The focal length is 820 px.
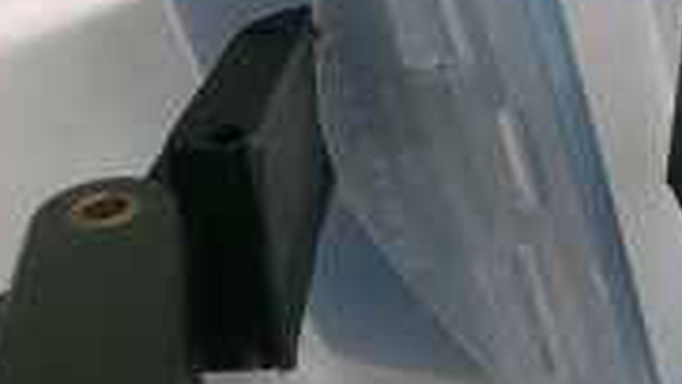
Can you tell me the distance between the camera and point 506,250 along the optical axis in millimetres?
103

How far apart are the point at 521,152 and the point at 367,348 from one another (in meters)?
0.066

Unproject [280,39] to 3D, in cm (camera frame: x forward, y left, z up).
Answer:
(9.7, 0.7, 1.8)

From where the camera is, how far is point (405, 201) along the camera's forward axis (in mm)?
109

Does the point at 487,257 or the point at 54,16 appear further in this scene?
the point at 54,16

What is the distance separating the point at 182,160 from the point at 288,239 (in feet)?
0.049

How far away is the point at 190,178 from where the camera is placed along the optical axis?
0.080m

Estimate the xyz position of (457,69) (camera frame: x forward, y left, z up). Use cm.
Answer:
(9.4, -1.4, 1.4)

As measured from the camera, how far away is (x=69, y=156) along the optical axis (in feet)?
0.486

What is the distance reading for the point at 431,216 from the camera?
10.7 cm

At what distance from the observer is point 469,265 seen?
0.353ft

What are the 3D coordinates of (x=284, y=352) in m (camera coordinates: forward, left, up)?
(0.086, 0.005, -0.016)

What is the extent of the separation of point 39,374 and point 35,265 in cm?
1.3

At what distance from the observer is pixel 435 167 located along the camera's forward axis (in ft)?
0.337

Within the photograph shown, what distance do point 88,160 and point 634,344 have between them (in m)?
0.097

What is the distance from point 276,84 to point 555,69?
3.1 centimetres

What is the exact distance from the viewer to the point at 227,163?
79 millimetres

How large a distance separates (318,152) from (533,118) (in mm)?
27

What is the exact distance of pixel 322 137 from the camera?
0.103 m

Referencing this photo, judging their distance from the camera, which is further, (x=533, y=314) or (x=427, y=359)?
(x=427, y=359)

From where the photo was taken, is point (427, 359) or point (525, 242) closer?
point (525, 242)
